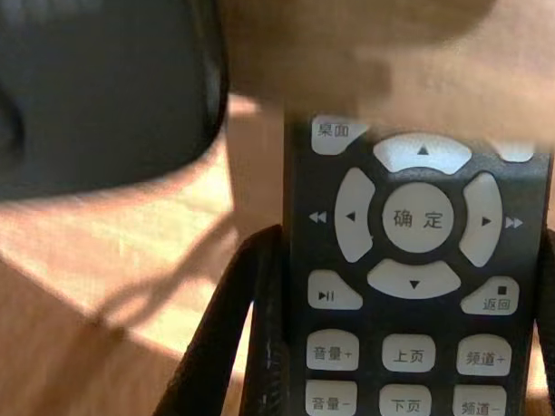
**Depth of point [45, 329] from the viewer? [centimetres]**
22.9cm.

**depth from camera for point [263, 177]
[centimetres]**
18.7cm.

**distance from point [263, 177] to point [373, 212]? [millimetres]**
91mm.

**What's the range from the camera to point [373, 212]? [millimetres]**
100mm.

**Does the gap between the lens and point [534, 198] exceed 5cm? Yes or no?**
Yes.

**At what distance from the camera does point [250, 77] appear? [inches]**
2.6in.

